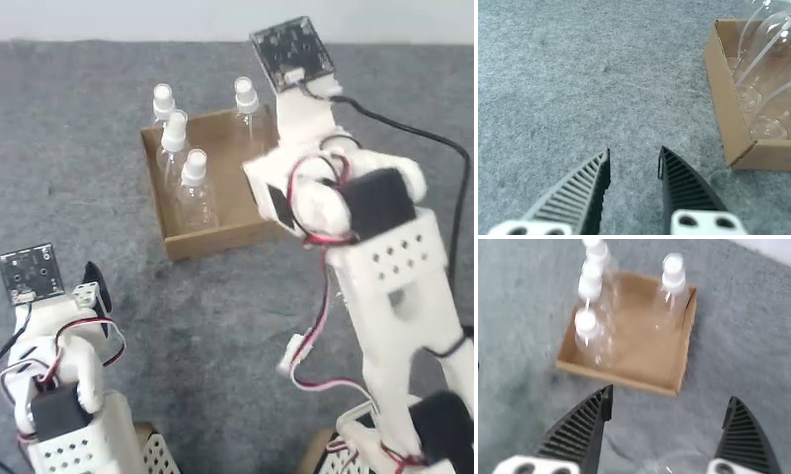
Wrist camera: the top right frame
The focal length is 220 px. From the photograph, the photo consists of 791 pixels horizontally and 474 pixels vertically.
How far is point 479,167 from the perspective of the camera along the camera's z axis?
21.2 centimetres

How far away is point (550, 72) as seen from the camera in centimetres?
27.7

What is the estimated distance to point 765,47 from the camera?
179 millimetres

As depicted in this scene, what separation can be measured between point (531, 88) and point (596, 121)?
9.5 centimetres

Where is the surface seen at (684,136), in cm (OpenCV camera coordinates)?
(5.1, 1.7, 22.6)

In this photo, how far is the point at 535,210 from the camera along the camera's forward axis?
0.080 meters

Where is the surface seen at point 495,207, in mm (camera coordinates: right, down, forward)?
(-121, 77, 192)

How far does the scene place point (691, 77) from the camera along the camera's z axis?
26.8 centimetres

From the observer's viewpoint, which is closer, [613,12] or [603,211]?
[603,211]

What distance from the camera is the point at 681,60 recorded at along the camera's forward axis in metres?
0.285

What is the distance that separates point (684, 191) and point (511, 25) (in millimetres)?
354

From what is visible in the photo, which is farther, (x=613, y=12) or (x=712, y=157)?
(x=613, y=12)

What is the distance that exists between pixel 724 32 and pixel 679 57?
0.198 ft

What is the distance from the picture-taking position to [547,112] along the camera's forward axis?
0.245 metres

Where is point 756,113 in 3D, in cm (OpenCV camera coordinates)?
(12.9, -0.5, 23.5)

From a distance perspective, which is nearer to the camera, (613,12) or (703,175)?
(703,175)

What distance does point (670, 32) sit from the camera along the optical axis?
314mm

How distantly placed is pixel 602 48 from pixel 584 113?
10.6cm

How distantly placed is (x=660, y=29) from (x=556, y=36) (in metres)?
0.149

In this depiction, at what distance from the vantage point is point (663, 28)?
320mm
